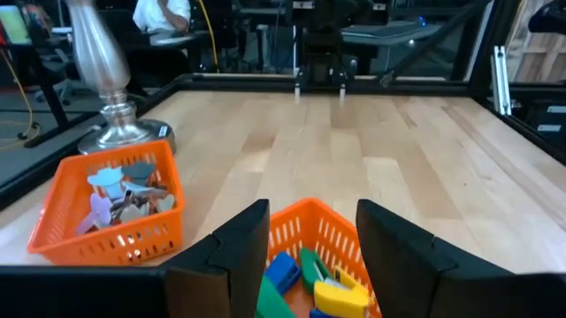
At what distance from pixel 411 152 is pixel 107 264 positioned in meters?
0.409

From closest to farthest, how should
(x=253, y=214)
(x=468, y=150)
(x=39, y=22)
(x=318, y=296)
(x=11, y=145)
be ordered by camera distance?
(x=253, y=214), (x=318, y=296), (x=468, y=150), (x=39, y=22), (x=11, y=145)

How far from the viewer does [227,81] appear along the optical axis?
2.404 ft

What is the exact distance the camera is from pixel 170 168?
0.307 meters

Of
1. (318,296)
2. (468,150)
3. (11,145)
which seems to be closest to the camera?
(318,296)

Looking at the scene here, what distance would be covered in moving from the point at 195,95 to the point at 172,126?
0.182m

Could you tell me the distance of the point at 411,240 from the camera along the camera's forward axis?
0.072 metres

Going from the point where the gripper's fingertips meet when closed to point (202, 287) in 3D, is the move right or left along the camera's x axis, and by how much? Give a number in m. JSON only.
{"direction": "left", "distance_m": 0.023}

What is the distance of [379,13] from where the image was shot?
1.595ft

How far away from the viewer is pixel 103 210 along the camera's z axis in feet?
0.866

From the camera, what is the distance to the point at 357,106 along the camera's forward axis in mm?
613

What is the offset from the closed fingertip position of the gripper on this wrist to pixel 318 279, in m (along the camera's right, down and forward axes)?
(0.016, 0.072, 0.113)

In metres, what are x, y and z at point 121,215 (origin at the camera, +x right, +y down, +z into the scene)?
(-0.151, 0.050, 0.262)

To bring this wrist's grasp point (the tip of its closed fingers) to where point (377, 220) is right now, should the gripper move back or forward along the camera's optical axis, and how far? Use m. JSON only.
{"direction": "back", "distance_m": 0.023}

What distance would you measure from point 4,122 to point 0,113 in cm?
30.7

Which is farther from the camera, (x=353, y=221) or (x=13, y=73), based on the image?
(x=13, y=73)

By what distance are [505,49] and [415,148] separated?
35.0 cm

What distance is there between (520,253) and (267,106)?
0.484 meters

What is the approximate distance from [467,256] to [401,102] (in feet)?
2.038

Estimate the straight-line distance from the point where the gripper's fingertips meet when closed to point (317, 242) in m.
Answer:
0.154

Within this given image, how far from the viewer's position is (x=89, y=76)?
0.356m

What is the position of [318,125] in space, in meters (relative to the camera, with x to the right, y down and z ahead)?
(0.061, -0.067, 0.526)

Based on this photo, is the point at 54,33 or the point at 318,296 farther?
the point at 54,33

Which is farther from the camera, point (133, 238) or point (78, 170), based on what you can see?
point (78, 170)

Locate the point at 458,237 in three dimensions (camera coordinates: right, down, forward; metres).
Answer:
(0.174, 0.076, 0.286)

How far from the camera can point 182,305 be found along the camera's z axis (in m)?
0.038

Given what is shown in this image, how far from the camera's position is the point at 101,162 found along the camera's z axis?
0.330 meters
